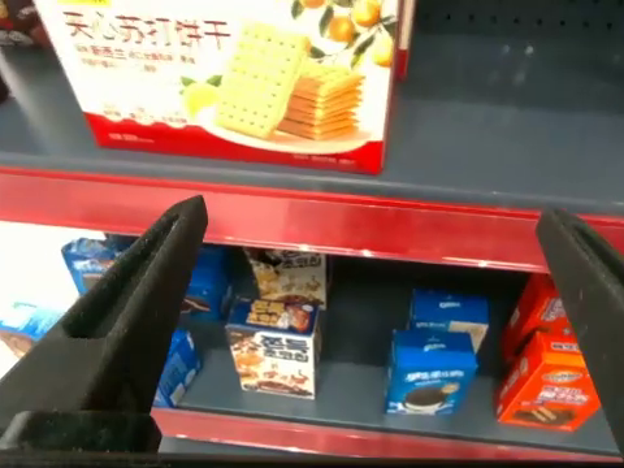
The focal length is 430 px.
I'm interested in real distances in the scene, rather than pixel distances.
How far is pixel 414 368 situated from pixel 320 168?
0.309 m

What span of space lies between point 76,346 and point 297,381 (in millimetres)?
505

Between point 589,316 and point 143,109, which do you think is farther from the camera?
point 143,109

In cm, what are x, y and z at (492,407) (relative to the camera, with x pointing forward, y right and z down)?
(56.5, 24.7, 23.8)

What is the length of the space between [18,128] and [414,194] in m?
0.290

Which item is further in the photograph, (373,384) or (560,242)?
(373,384)

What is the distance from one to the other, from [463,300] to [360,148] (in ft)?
1.129

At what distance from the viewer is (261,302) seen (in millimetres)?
509

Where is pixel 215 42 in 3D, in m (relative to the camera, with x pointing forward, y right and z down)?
(0.233, -0.052, -0.103)

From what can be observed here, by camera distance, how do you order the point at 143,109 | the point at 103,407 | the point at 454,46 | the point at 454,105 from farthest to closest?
the point at 454,46 > the point at 454,105 > the point at 143,109 > the point at 103,407

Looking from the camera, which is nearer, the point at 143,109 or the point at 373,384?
the point at 143,109

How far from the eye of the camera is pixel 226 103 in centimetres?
25.8

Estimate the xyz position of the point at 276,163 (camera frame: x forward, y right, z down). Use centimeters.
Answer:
(28.2, -2.3, -4.6)

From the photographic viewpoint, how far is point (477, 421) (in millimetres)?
553

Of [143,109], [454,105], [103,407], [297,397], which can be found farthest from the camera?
[297,397]

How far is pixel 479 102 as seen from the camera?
345mm

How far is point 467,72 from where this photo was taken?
0.384m

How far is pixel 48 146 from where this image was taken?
0.306 meters

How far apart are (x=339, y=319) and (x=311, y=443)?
0.600 feet

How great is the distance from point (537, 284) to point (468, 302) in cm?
9.6

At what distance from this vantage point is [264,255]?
0.602 meters

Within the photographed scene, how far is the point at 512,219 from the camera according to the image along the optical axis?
0.258 m

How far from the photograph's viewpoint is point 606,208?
255 mm
